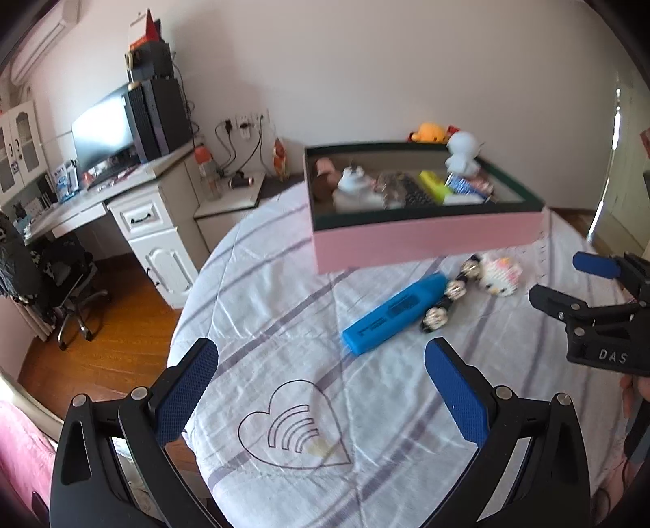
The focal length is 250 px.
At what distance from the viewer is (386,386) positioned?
0.14m

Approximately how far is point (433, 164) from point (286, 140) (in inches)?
39.07

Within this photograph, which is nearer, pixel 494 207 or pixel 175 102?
pixel 494 207

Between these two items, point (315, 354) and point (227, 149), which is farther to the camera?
point (227, 149)

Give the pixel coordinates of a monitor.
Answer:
[104,130]

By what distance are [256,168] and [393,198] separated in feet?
3.83

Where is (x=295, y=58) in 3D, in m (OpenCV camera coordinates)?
(-0.112, -1.009, 0.892)

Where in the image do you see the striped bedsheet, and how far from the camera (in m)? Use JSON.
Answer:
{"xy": [284, 293], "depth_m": 0.215}

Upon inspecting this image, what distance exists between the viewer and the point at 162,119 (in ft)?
2.48

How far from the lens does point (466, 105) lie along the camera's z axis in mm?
1041

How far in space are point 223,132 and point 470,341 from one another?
1354 millimetres

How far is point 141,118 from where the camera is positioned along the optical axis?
2.313 feet

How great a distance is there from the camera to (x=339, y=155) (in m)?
0.38

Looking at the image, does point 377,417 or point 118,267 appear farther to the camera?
point 118,267

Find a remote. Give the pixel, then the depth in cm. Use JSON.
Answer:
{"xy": [417, 193], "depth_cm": 29.3}

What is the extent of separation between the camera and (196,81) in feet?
2.94

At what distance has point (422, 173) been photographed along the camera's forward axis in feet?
1.19

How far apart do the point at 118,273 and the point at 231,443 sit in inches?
79.77

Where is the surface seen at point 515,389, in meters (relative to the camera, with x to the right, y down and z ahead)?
(0.139, 0.086, 0.120)

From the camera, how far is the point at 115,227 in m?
1.37
